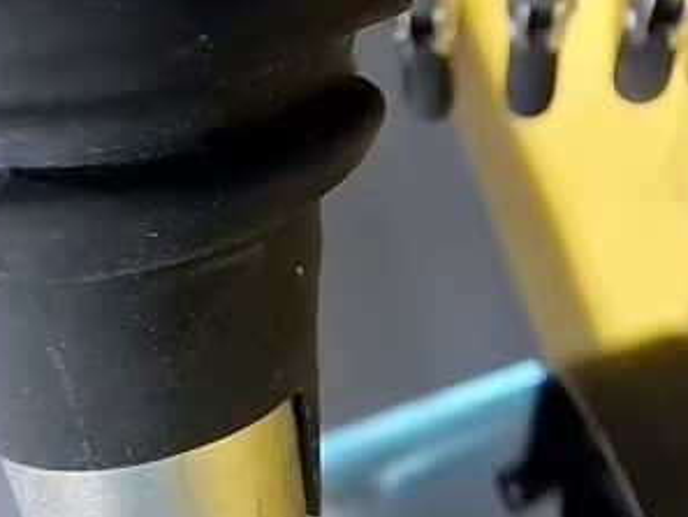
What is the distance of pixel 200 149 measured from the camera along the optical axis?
0.192 feet

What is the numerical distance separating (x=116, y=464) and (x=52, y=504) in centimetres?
1.0

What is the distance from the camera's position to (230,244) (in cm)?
6.3

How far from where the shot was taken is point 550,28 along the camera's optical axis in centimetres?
15.6

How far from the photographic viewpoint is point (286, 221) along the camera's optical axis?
0.216 feet

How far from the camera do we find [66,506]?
0.273ft

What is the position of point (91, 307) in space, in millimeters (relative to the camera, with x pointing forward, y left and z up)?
(65, 22, -4)

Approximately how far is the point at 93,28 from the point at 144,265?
0.020m

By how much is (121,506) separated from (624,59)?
0.138 meters

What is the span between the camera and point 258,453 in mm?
86

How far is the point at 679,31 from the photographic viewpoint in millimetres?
143

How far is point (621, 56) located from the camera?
15.6 cm

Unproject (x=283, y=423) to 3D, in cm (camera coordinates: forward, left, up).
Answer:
(8.7, 0.7, -1.9)

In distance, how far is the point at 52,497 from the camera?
83 millimetres

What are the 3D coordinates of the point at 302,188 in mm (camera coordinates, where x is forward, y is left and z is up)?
(63, 4, 6)

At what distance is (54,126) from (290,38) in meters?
0.019

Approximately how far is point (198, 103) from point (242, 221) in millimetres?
11
